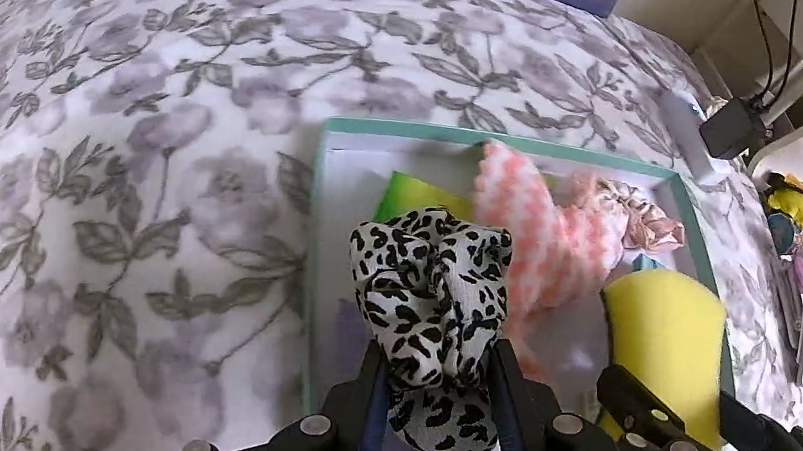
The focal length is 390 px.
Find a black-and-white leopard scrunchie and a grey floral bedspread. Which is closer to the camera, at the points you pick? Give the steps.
Black-and-white leopard scrunchie: at (428, 274), depth: about 12.6 cm
Grey floral bedspread: at (121, 123), depth: about 21.0 cm
Depths: 12.6 < 21.0
Closer to the camera: black-and-white leopard scrunchie
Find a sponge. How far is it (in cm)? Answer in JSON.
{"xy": [667, 320], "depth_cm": 16.0}
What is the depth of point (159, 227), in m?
0.194
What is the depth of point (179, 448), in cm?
15.3
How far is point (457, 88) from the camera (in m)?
0.296
